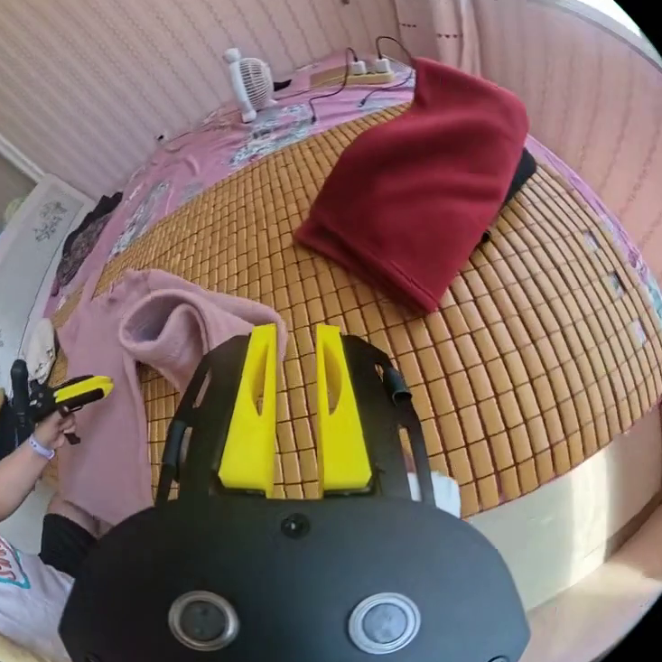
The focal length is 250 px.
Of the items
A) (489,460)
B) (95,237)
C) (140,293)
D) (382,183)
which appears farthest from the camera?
(95,237)

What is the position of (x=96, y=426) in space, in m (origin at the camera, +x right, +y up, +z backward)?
(-0.441, -0.189, -0.332)

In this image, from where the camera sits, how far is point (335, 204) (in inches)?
11.69

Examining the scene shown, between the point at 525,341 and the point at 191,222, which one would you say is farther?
the point at 191,222

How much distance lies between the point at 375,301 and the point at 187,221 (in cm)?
51.2

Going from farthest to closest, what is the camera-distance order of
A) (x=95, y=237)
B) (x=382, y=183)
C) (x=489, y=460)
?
(x=95, y=237) → (x=382, y=183) → (x=489, y=460)

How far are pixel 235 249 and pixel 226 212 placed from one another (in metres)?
0.137

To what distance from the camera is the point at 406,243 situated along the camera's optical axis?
25.3 cm

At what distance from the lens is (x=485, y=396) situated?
216 mm

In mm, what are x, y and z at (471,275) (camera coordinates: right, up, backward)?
(164, 63, -267)

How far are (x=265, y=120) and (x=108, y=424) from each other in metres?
0.962

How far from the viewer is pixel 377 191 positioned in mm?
262

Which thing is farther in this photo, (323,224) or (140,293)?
(140,293)

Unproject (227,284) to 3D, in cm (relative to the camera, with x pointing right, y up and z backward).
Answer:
(-16.6, 7.6, -38.1)

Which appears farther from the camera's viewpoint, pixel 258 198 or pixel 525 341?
pixel 258 198

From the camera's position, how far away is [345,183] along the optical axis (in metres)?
0.278

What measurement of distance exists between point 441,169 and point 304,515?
307 millimetres

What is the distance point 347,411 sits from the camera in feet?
0.251

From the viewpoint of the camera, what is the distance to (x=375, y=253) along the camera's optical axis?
0.270 metres

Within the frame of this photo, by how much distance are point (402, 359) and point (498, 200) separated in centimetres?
20.4

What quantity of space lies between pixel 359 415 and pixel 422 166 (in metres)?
0.276

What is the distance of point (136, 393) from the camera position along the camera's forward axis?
32.2 centimetres

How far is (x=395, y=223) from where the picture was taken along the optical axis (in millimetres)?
256
